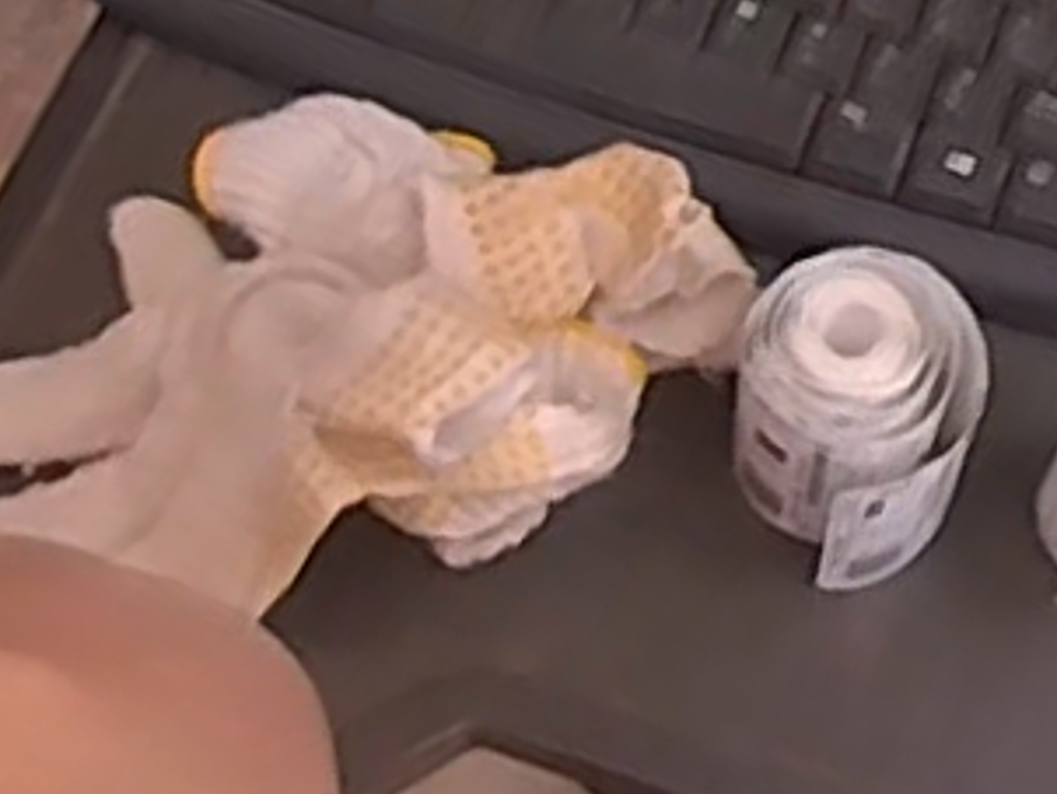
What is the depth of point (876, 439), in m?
0.411
